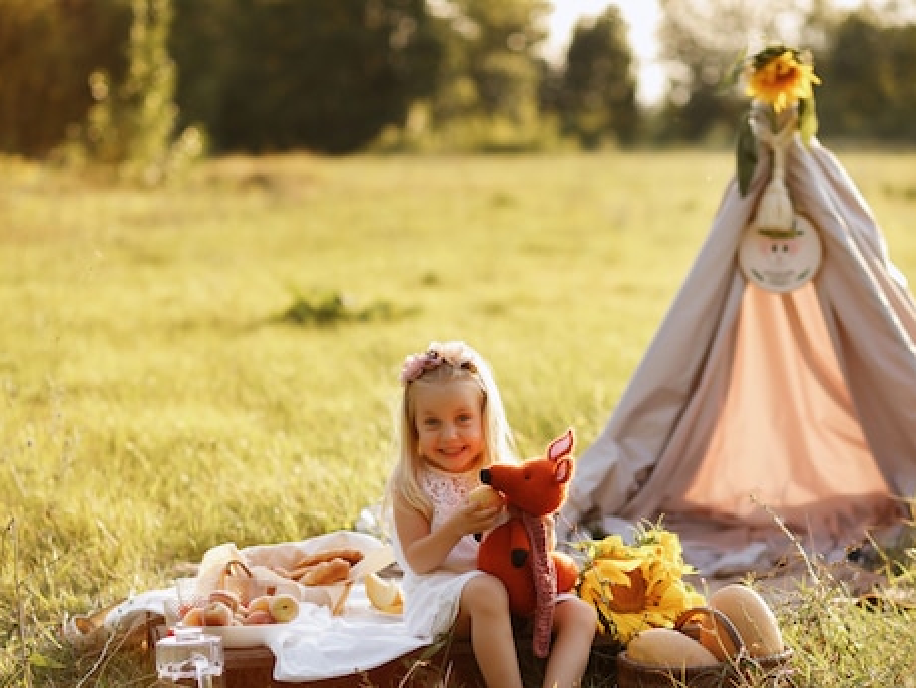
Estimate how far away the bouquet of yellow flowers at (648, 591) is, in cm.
362.3
